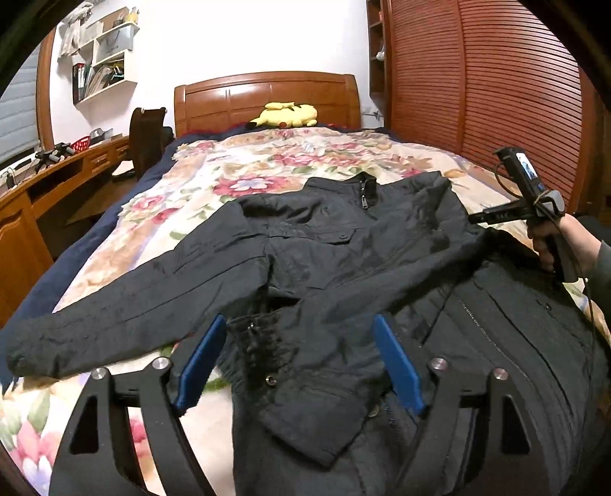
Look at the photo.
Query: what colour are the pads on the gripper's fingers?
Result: blue
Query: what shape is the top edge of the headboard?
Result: it's a gently curved arch.
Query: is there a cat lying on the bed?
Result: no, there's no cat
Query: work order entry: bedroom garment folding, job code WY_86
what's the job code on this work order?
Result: the job code is WY_86.
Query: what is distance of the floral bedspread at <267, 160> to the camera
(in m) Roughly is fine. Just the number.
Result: 0.82
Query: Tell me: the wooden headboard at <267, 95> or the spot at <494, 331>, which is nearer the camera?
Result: spot at <494, 331>
